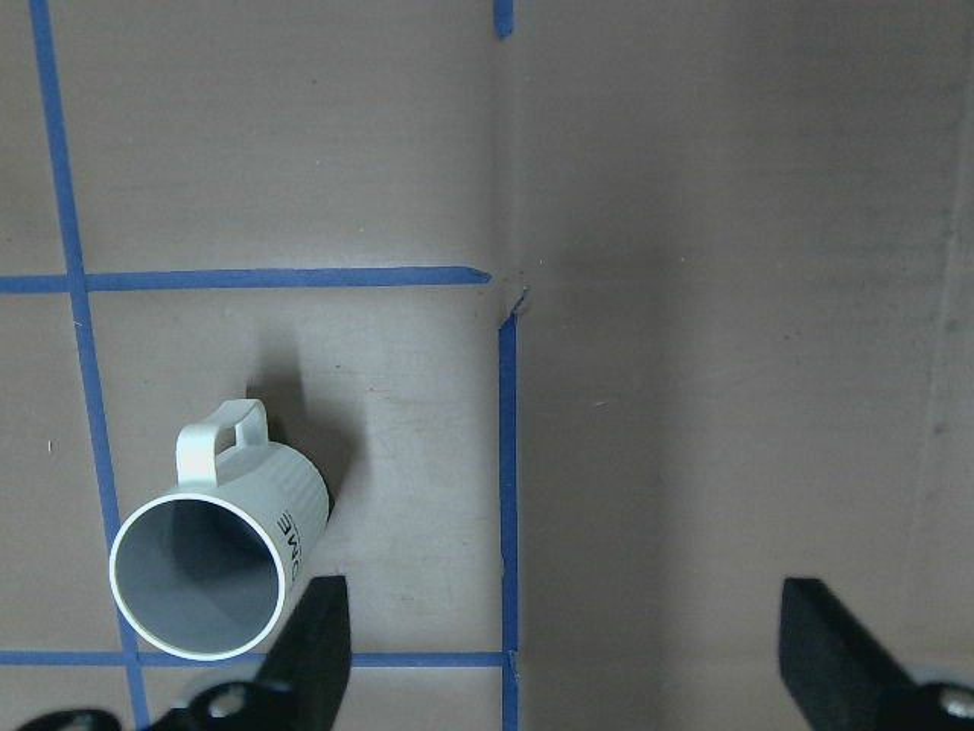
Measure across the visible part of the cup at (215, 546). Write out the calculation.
Physical size ~ 11.7 cm
Endpoints: (155, 645), (279, 444)
Size in pixels = sqrt((279 - 155)**2 + (645 - 444)**2) = 236 px
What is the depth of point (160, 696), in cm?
45.1
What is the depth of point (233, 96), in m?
0.371
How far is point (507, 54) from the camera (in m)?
0.364
